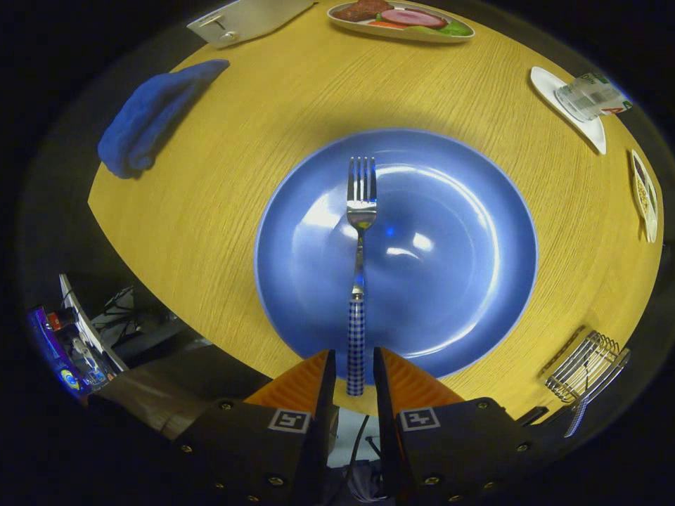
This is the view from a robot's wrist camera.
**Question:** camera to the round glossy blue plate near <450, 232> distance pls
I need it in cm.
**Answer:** I'd estimate 15.4 centimeters.

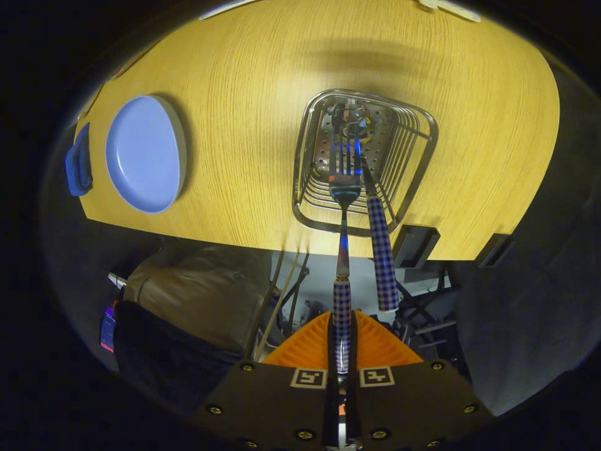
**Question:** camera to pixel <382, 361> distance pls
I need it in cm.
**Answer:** I'd estimate 6.9 centimeters.

